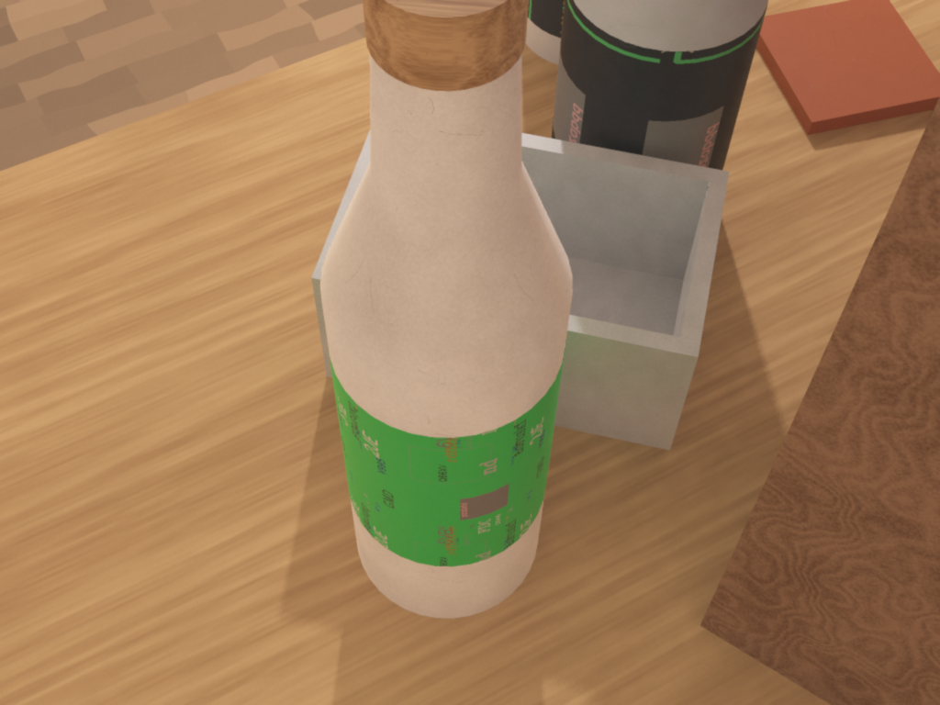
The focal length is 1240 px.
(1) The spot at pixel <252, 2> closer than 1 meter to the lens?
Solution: nope
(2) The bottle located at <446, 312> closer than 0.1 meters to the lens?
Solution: nope
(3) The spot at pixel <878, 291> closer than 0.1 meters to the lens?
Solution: nope
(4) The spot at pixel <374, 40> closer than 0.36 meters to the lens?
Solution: yep
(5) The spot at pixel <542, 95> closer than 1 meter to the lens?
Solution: yep
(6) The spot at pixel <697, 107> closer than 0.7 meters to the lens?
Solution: yep
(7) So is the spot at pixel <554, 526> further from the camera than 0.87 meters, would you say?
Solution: nope
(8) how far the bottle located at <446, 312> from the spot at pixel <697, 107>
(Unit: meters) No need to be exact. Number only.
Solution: 0.18
